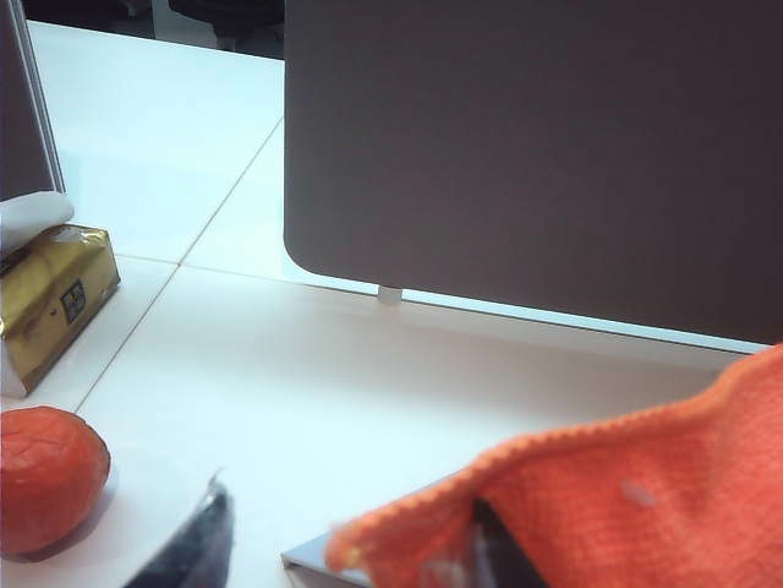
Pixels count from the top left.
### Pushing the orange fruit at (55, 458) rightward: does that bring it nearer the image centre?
yes

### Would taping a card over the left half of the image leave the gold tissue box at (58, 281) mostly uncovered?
no

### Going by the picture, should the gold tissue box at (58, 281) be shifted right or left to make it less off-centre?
right

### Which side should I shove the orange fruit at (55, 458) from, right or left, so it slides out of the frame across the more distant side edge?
left

